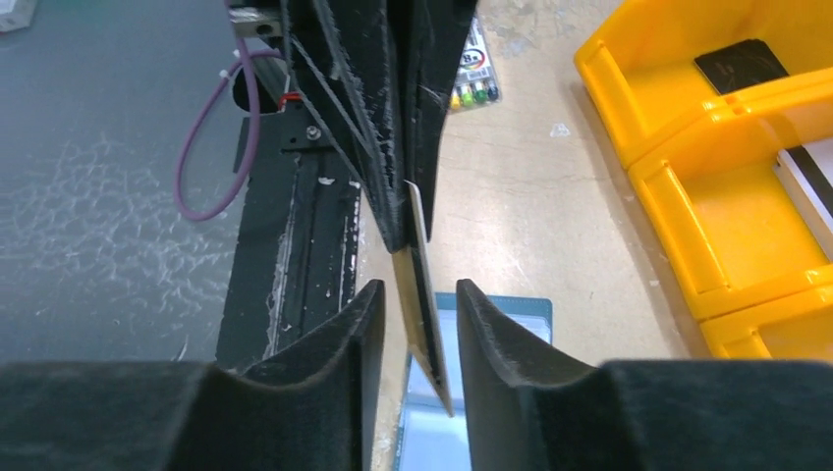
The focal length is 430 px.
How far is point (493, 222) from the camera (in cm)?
35.3
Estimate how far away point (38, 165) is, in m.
0.458
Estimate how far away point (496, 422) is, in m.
0.061
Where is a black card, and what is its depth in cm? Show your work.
Position in the image: (742, 66)
Endpoints: (705, 75), (775, 56)
Size in the image = √((775 − 705)² + (75 − 56)²) = 73 px
True size ≈ 5.9 cm
Distance = focal length × true size / size in the image = 430 × 5.9 / 73 = 34.8 cm
